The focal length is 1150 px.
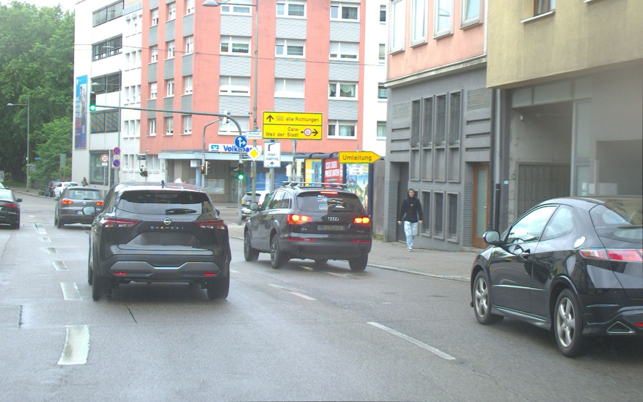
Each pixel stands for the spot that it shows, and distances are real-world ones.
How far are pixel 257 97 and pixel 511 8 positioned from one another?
177ft

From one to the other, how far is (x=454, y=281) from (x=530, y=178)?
7567 millimetres

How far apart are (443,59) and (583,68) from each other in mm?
10391

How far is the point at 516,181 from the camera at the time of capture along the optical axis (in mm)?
27668

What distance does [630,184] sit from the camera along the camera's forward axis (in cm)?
2277

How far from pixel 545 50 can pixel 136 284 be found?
12.9 metres

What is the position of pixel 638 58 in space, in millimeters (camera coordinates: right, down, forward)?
(5643, -2441, 20309)

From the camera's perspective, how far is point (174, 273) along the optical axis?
47.2 feet

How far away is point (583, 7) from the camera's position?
22.7 m

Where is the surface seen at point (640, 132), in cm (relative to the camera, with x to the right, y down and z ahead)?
(597, -118, 2131)

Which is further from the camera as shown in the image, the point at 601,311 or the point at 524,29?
the point at 524,29

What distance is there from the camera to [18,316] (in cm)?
1342

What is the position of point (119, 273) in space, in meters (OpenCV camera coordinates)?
(-2.51, 0.95, 14.39)

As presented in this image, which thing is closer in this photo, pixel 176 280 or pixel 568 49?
pixel 176 280

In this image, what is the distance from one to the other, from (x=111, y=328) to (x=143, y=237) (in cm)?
219

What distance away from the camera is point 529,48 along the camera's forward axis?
25.4 metres

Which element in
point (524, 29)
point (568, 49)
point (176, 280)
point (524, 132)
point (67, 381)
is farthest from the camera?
point (524, 132)

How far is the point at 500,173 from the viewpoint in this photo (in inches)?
1115

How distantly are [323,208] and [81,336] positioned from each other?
1142 centimetres

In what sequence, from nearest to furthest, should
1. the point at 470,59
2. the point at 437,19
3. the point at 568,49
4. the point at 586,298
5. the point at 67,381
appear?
the point at 67,381 → the point at 586,298 → the point at 568,49 → the point at 470,59 → the point at 437,19

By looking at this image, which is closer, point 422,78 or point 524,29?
point 524,29

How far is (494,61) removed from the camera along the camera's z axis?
28278 millimetres

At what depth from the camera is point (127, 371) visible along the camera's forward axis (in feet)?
30.9
